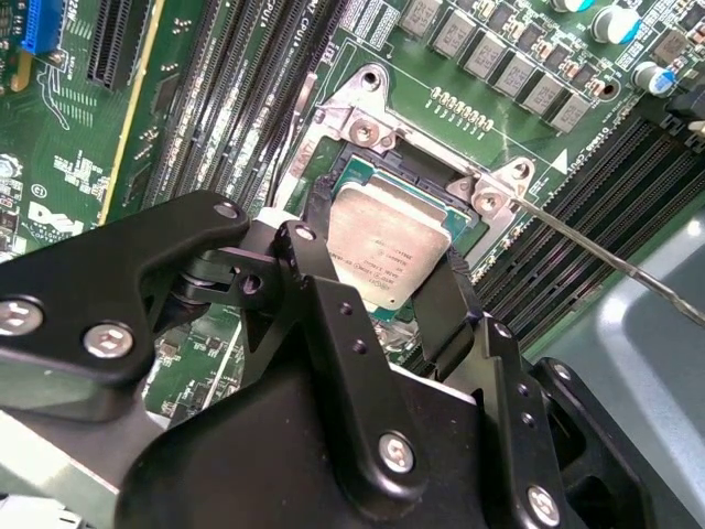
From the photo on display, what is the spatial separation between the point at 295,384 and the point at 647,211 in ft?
0.45

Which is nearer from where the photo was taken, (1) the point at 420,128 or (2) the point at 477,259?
(1) the point at 420,128

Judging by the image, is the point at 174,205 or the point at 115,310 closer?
the point at 115,310

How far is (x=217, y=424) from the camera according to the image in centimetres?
6.3

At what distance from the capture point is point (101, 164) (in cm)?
14.4

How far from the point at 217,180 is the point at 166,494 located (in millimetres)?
108

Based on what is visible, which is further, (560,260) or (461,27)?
(560,260)

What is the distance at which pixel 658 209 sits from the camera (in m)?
0.15

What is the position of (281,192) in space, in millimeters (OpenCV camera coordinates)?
(-23, -23, 146)

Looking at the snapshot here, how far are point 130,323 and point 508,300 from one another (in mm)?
140

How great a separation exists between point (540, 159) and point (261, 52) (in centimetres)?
9.1

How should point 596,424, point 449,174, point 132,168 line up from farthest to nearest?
point 449,174, point 132,168, point 596,424

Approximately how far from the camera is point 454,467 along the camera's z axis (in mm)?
75

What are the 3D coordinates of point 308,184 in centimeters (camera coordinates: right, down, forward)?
(-1.4, -2.5, 14.4)

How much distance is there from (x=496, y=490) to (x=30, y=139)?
16.4 centimetres

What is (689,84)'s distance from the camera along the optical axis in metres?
0.12

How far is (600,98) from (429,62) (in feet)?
0.17

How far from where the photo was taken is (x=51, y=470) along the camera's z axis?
0.187 ft

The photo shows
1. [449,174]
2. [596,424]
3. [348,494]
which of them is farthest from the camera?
[449,174]

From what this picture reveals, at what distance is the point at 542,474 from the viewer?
7.5cm

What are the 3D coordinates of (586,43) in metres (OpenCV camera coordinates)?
(0.065, -0.060, 0.119)

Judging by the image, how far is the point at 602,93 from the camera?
127mm

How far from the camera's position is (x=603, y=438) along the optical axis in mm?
97
